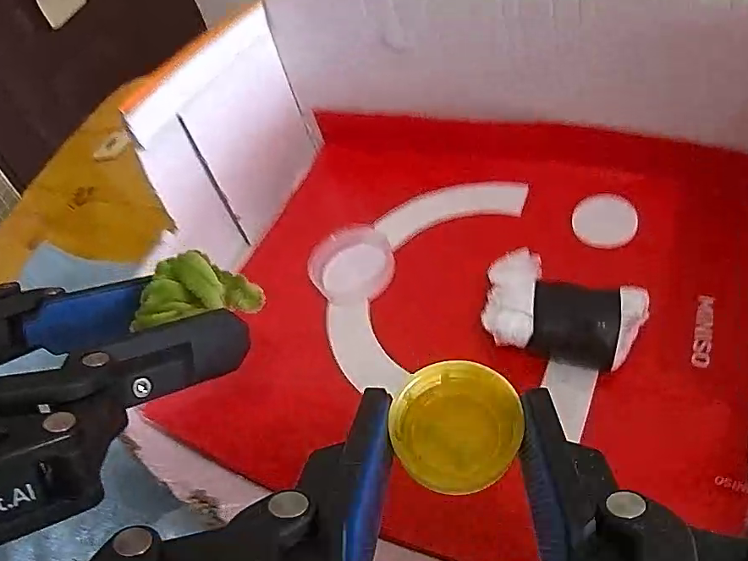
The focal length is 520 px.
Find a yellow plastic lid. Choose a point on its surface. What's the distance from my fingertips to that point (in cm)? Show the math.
Where the fingertips would meet: pixel (456, 416), depth ≈ 12.9 cm
Yellow plastic lid: pixel (458, 417), depth ≈ 11.9 cm
Ahead = object depth - fingertip depth = 11.9 - 12.9 = -1.0 cm
Right of the fingertips ≈ 0.0 cm
Down from the fingertips ≈ -0.3 cm
Total distance = √(ahead² + right² + down²) = √((-1.0)² + 0.0² + (-0.3)²) = 1.0 cm
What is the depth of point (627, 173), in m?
0.257
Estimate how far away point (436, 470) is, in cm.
11.5
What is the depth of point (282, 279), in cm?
25.9
